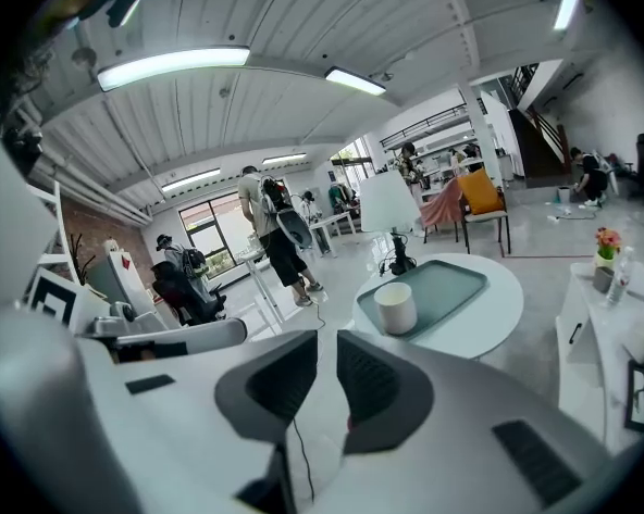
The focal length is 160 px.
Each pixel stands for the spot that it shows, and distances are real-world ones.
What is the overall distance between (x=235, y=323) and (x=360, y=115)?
4.306m

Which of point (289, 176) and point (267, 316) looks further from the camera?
point (289, 176)

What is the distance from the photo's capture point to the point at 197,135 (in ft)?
5.869

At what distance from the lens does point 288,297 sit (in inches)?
90.06

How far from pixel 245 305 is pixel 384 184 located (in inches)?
106.13

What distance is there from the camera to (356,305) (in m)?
0.498

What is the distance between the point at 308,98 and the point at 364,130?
202.6 cm

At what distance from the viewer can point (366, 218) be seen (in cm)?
52.2

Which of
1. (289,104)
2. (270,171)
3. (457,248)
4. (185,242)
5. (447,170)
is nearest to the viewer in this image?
(457,248)

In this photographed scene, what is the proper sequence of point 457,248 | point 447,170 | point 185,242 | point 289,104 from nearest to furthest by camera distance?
point 457,248 → point 289,104 → point 447,170 → point 185,242

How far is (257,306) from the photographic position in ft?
7.625

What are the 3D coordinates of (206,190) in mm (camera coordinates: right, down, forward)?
(-3056, -1721, 3608)

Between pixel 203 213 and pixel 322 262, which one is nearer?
pixel 322 262

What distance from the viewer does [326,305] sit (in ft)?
5.782

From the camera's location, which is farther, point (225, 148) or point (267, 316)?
point (225, 148)

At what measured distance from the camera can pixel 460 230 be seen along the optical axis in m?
2.019

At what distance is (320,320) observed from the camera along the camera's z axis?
1563mm

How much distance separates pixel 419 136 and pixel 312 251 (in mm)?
3410

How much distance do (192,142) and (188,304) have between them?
2484 millimetres

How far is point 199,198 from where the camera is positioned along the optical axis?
3606mm

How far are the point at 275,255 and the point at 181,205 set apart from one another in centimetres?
381.8

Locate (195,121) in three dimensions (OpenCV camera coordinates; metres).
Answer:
(-1.744, -1.840, 1.492)

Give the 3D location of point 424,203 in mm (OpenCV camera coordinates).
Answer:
(1398, -714, 1953)
